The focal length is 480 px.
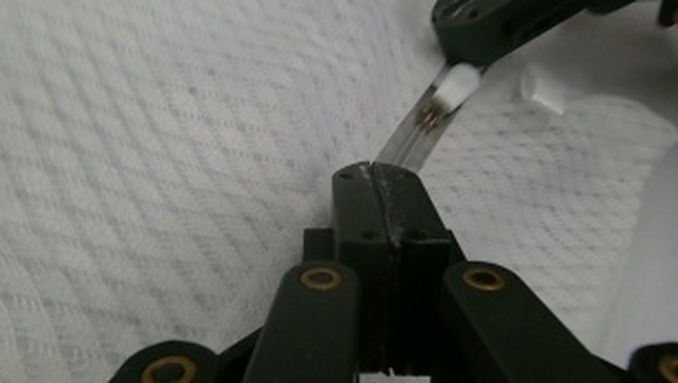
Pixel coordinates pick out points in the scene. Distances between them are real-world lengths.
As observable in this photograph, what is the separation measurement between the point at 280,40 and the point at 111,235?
7.2 centimetres

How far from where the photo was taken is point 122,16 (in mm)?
122

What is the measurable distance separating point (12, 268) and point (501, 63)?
160 mm

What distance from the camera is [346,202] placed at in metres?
0.090

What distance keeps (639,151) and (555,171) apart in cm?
4.3

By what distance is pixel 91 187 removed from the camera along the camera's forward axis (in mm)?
105

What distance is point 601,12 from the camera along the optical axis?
0.138 metres

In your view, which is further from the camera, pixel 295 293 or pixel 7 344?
pixel 7 344

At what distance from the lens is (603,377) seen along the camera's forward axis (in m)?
0.052

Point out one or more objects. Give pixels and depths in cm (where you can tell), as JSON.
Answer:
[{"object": "small white cap", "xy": [539, 89], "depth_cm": 17.0}, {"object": "cloth", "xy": [76, 131], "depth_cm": 10.7}, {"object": "clear tube", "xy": [413, 136]}]

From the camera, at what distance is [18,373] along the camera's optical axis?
0.289 feet

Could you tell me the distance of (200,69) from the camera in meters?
0.125

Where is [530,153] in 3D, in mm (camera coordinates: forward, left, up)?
(161, -63, 12)

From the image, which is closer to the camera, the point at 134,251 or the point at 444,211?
the point at 134,251

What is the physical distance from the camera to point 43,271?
0.314ft

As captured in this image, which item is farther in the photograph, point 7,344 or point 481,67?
point 481,67

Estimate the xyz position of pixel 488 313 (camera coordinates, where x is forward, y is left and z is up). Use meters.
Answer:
(0.063, -0.019, -0.016)

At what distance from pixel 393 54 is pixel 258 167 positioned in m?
0.062
